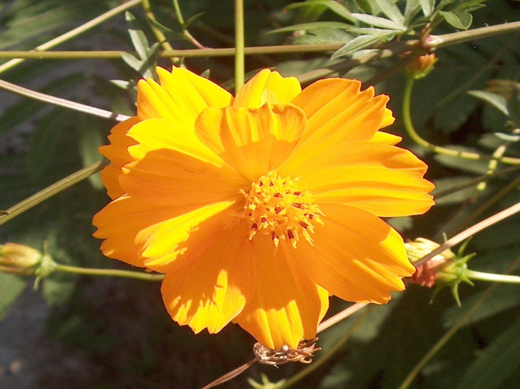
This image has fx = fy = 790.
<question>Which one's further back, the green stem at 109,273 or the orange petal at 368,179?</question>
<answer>the green stem</answer>
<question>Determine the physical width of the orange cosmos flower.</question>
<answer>56 mm</answer>
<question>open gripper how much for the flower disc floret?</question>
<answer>14 mm</answer>
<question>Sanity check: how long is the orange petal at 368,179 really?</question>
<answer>26 mm</answer>
